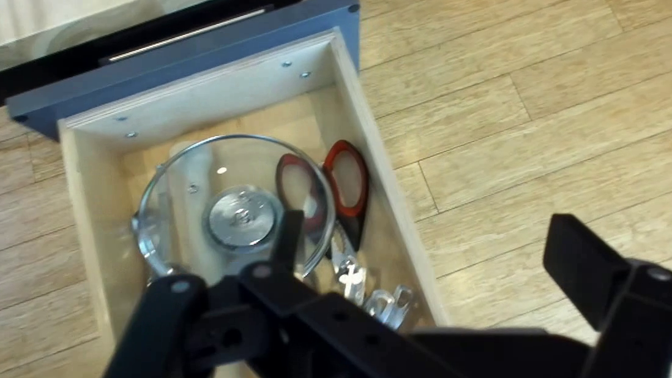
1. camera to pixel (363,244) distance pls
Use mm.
450 mm
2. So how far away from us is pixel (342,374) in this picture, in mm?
85 mm
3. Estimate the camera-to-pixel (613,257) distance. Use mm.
127 mm
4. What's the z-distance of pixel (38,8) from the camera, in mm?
380 mm
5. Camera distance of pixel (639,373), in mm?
75 mm
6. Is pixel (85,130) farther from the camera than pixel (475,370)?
yes
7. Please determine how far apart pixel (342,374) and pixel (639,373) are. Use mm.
51 mm
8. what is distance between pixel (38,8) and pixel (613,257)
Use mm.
449 mm
